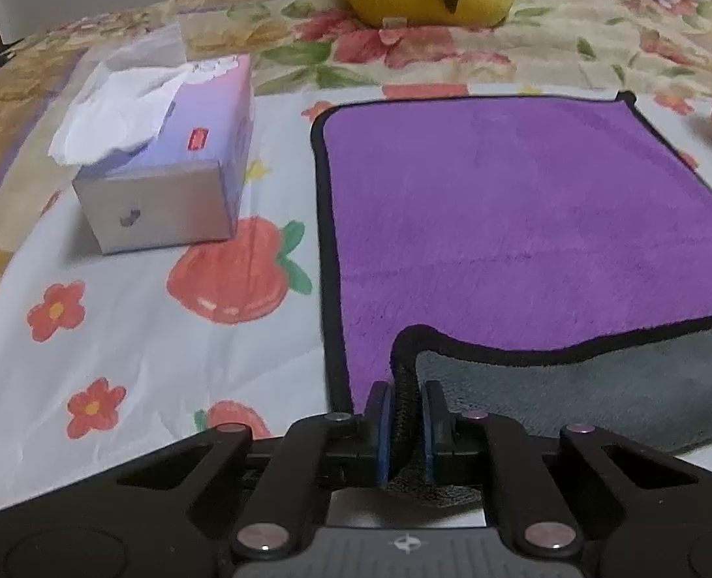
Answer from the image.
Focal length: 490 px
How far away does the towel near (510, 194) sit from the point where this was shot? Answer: It's roughly 0.286m from the lens.
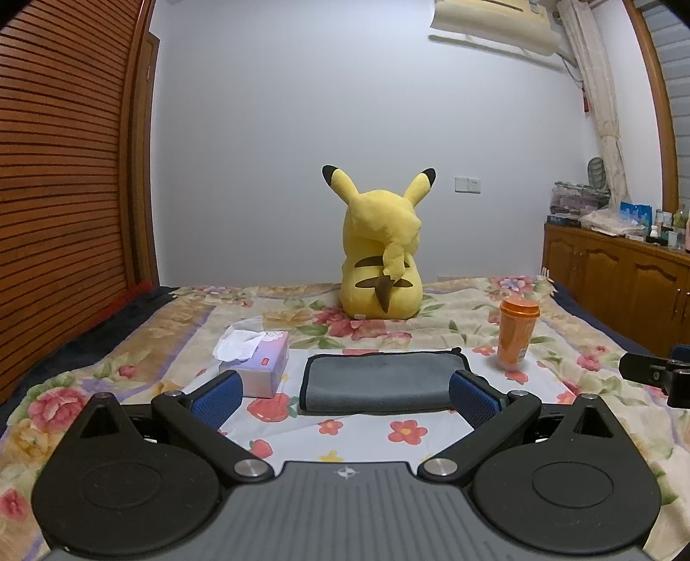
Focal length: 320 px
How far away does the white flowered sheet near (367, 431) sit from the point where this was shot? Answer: It's roughly 0.415m from the lens.
